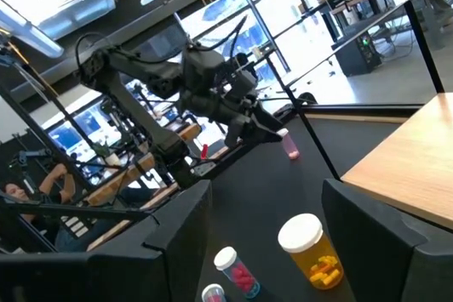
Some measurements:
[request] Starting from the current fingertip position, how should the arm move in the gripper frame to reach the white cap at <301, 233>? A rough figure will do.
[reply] The three-part move needed to put the fingertips on the white cap at <301, 233> is 40 millimeters to the right, 112 millimeters down and 121 millimeters forward.
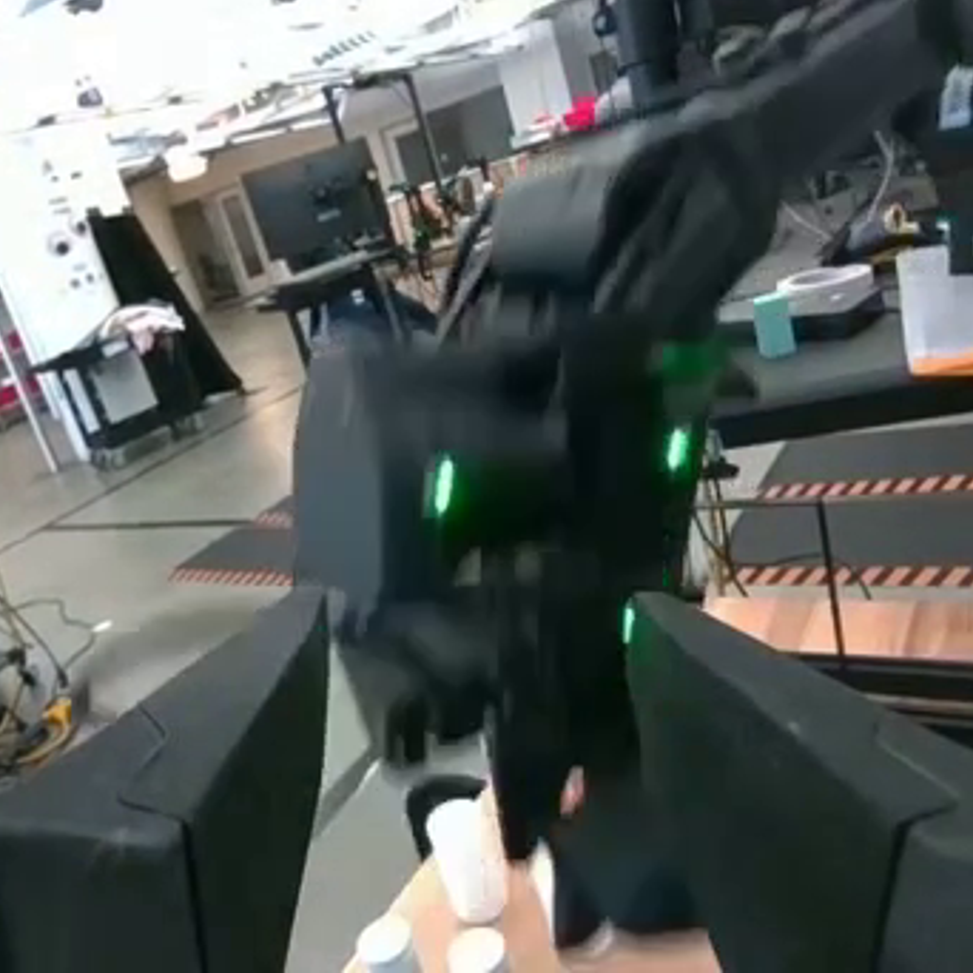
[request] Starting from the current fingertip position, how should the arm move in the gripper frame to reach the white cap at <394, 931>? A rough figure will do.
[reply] The three-part move needed to put the fingertips on the white cap at <394, 931> is 13 millimeters to the left, 301 millimeters down and 239 millimeters forward.
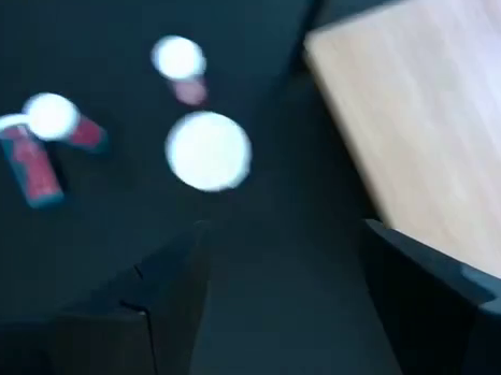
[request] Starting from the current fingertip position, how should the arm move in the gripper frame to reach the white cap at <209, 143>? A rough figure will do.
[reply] The three-part move needed to put the fingertips on the white cap at <209, 143> is 40 millimeters to the left, 4 millimeters up and 102 millimeters forward.
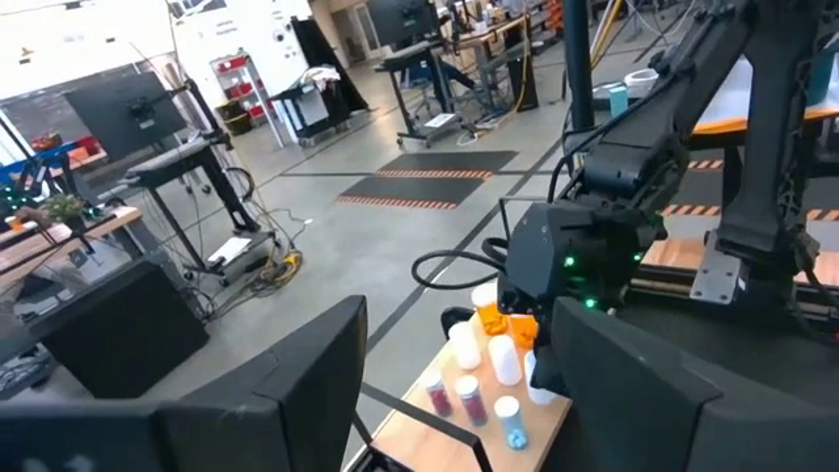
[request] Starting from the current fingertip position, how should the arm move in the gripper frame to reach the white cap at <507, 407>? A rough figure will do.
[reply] The three-part move needed to put the fingertips on the white cap at <507, 407> is 79 millimeters to the right, 264 millimeters down and 265 millimeters forward.
